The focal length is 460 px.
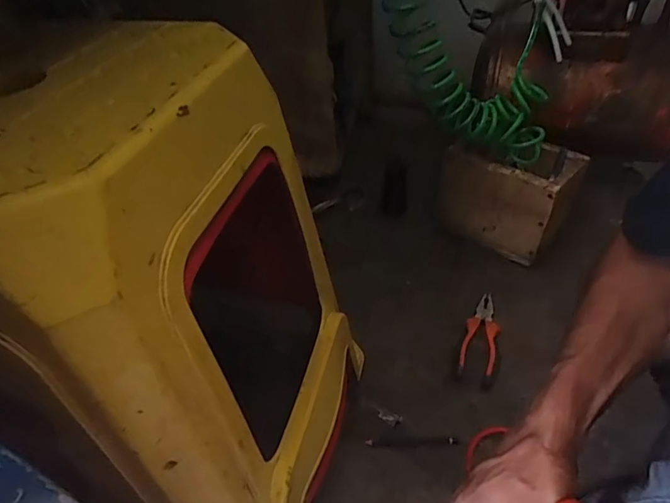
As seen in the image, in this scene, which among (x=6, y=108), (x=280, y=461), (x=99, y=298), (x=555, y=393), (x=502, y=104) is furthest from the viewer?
(x=502, y=104)

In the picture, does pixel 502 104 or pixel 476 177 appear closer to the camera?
pixel 502 104

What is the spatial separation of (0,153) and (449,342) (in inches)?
24.20

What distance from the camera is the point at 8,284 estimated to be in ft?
0.658

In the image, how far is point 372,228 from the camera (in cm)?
85.1

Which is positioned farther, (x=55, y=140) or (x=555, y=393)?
(x=555, y=393)

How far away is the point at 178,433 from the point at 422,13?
592 mm

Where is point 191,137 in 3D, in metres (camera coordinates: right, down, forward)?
(-0.084, -0.066, 0.266)

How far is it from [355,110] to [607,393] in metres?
0.941

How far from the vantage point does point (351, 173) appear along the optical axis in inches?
35.58

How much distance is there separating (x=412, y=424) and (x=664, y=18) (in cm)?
86.0

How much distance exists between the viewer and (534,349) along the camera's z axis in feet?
2.255

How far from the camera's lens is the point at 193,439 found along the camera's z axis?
0.968ft

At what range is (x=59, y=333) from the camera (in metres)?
0.215

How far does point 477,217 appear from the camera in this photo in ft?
2.650

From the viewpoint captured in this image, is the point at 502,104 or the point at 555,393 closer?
the point at 555,393

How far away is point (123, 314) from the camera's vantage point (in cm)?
22.7

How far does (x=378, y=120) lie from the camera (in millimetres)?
1169

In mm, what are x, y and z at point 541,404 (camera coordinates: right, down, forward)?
(147, 109, 325)

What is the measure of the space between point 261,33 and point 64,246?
2.086ft

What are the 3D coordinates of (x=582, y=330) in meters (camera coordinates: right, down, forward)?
(0.191, 0.061, 0.351)

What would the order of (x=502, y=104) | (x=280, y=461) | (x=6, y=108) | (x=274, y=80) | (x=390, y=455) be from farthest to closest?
(x=274, y=80)
(x=502, y=104)
(x=390, y=455)
(x=280, y=461)
(x=6, y=108)

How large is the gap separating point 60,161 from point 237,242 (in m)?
0.488
